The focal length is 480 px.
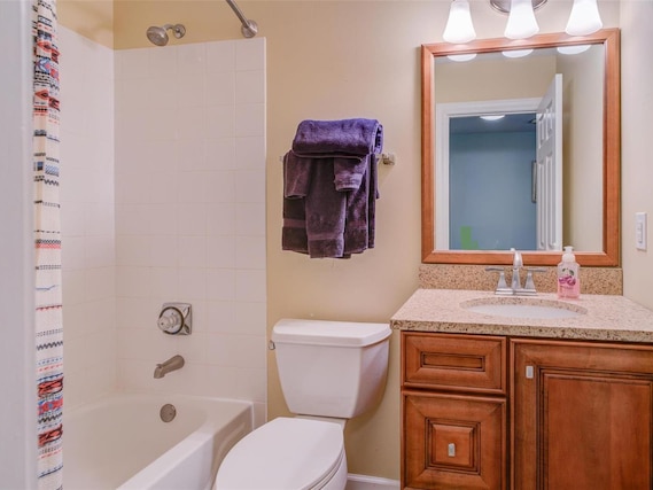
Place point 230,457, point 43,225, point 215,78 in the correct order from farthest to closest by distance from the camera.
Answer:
point 215,78, point 230,457, point 43,225

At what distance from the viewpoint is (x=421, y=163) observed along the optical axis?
1906 mm

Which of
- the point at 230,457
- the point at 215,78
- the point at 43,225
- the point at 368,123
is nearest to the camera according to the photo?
the point at 43,225

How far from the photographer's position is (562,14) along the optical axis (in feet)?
5.82

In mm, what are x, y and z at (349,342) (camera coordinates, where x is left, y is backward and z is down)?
(-82, -1716, 351)

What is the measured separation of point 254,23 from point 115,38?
27.4 inches

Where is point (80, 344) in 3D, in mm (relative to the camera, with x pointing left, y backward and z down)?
(1054, -2033, 429)

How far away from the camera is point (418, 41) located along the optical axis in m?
1.90

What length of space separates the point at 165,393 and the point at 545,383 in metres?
1.64

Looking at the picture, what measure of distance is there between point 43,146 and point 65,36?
4.62ft

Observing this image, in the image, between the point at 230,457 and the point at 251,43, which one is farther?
the point at 251,43

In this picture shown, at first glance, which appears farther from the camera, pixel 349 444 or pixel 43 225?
pixel 349 444

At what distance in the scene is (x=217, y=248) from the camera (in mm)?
2103

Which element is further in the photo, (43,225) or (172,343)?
(172,343)

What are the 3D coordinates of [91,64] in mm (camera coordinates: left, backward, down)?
(1028, -2070, -787)

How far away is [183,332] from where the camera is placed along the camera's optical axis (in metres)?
2.14

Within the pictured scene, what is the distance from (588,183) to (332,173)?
94 cm

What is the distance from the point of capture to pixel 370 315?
1978 millimetres

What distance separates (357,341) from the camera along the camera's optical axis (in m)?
1.71

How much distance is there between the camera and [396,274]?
1.94 m

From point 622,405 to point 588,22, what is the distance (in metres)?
1.30

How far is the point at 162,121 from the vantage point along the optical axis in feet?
7.07

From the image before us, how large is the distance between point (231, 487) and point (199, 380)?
901 millimetres
